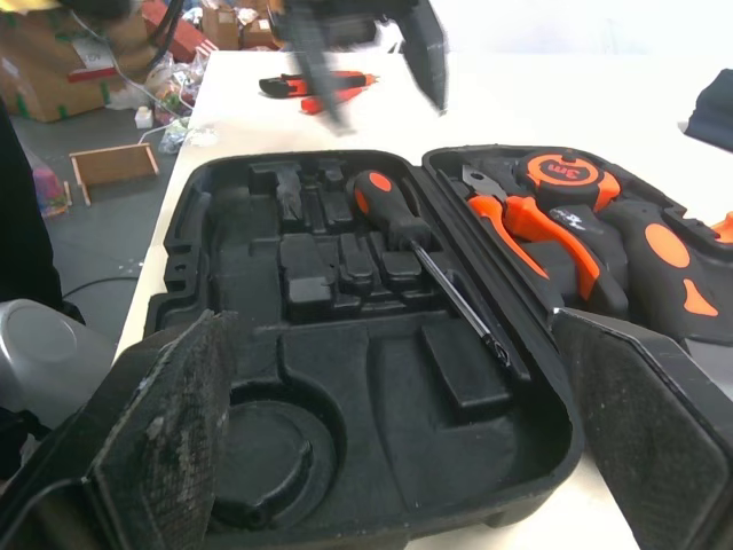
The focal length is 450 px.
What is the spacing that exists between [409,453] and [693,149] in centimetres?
47.1

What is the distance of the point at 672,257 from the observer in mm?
224

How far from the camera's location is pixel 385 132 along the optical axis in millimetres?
433

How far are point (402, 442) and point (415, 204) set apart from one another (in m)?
0.155

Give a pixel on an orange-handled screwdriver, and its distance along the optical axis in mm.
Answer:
(393, 210), 263 mm

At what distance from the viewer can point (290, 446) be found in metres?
0.151

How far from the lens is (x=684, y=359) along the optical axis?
6.7 cm

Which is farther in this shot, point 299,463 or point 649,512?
point 299,463

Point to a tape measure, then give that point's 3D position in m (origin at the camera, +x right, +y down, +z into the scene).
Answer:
(562, 172), at (0.135, -0.071, 0.305)

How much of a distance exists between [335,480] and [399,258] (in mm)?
119

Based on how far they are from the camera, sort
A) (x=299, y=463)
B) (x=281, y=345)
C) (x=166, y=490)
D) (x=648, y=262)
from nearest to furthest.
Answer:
(x=166, y=490) < (x=299, y=463) < (x=281, y=345) < (x=648, y=262)

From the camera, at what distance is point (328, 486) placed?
0.142 m

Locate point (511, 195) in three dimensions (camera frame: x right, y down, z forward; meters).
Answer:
(0.095, -0.053, 0.293)

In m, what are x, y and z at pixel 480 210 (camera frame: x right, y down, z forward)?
(0.069, -0.040, 0.270)

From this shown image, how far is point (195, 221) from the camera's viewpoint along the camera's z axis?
0.800 ft

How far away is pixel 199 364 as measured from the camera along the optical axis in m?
0.076

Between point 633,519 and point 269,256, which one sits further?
point 269,256

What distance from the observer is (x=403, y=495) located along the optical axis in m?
0.140

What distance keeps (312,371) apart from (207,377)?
94 millimetres
